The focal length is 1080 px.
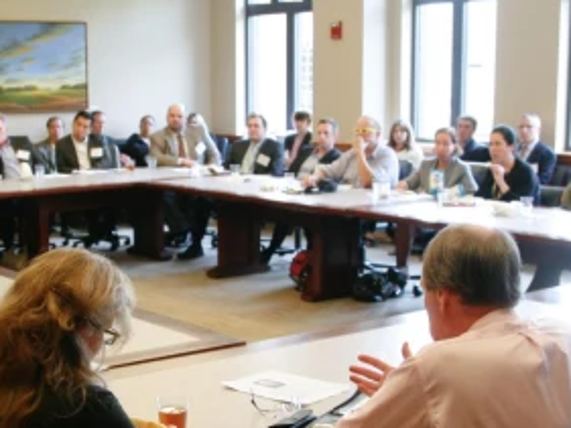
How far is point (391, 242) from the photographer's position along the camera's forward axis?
9.86 m

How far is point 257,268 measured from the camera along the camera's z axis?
8.57 metres

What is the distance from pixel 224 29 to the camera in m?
12.5

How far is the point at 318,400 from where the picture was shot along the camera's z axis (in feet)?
8.71

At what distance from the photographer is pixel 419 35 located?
1094 centimetres

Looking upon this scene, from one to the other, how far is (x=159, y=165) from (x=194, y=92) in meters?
2.47

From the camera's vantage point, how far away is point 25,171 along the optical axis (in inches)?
358

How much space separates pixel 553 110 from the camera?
31.7 ft

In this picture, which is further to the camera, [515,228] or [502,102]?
[502,102]

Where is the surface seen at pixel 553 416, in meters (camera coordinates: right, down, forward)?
(0.47, 0.36, 1.96)

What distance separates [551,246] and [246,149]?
16.8 feet

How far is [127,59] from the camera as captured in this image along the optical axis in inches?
469

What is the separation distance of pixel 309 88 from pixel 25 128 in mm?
3069

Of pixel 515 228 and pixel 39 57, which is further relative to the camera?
pixel 39 57

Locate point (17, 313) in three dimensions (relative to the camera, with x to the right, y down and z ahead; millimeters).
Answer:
(-456, 168, 1803)

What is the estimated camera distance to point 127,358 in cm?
307

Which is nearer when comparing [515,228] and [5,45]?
[515,228]

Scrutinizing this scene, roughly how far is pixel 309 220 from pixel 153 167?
3.07 m

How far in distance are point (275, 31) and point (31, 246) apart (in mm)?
4949

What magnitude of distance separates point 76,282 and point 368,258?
24.2ft

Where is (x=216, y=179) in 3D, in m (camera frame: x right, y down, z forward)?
(-0.57, -0.28, 8.93)
